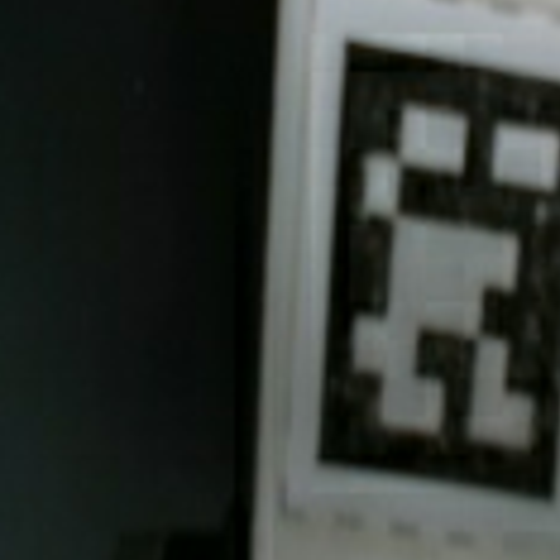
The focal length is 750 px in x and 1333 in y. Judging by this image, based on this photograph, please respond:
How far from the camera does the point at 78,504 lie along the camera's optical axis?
9.7 cm

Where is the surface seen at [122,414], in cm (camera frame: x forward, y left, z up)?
(9.5, 1.9, -0.9)

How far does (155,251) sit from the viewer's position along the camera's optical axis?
9.1cm

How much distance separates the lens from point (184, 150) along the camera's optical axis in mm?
89

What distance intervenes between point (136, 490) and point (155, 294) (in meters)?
0.015

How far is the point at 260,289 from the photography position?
3.63 inches

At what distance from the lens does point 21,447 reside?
9.6 centimetres

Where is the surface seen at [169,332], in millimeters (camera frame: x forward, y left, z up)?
(93, 13, -3)

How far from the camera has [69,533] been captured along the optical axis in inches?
3.85

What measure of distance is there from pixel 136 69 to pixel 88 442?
27 millimetres

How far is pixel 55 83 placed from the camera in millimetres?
88

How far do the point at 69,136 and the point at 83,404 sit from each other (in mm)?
19

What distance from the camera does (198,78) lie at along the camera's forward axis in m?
0.088

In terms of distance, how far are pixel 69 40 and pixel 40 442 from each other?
1.10 inches

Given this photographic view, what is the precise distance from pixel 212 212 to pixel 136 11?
0.051 feet

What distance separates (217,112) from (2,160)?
2.4 cm

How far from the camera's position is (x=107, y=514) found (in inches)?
3.83

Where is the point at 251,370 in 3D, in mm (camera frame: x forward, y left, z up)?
(94, 3, -6)
